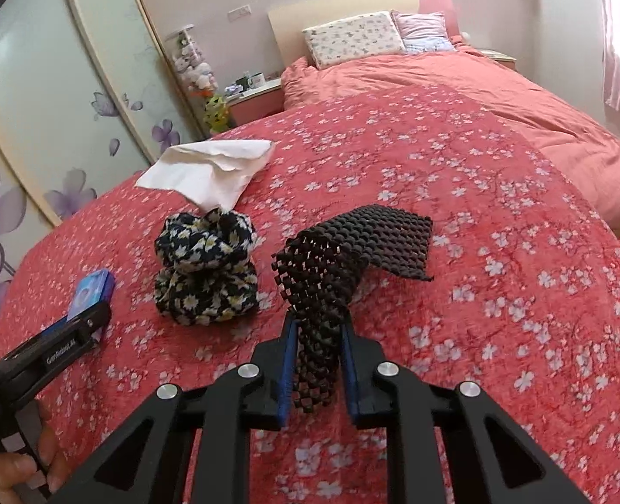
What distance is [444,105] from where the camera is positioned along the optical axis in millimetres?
243

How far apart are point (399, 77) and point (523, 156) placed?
118.5 centimetres

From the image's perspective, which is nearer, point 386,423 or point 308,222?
point 386,423

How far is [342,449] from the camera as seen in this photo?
0.085 meters

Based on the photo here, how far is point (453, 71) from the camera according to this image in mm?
1010

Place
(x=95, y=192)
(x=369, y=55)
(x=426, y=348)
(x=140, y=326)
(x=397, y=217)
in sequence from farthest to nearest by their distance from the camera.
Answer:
(x=369, y=55)
(x=95, y=192)
(x=140, y=326)
(x=397, y=217)
(x=426, y=348)

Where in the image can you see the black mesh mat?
(345,264)

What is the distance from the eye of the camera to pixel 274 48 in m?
1.533

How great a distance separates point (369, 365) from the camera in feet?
0.252

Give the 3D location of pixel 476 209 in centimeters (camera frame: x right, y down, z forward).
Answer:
(10.2, -2.6, 14.2)

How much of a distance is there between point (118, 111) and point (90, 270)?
136.7 cm

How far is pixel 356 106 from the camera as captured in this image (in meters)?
0.287

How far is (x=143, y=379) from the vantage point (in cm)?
12.6

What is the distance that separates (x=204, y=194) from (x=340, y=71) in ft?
4.972

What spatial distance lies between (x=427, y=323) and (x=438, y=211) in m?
0.074

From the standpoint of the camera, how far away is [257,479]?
0.081 meters

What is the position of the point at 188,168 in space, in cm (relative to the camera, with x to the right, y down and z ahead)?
(-8.9, -6.0, 17.5)

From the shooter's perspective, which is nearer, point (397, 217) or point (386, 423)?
point (386, 423)

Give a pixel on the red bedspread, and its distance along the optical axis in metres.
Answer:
(493,213), 0.136 metres
